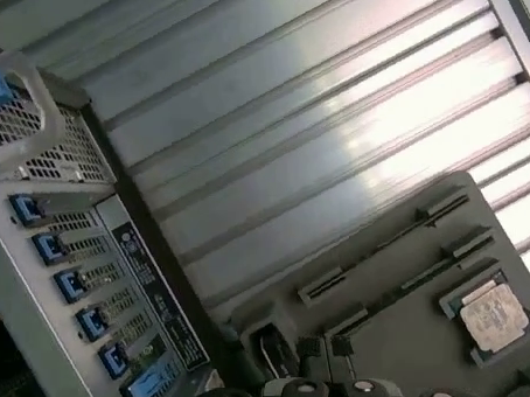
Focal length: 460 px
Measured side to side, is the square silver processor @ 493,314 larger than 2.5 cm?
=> Yes
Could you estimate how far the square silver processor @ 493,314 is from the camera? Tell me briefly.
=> 34.2 cm, roughly.
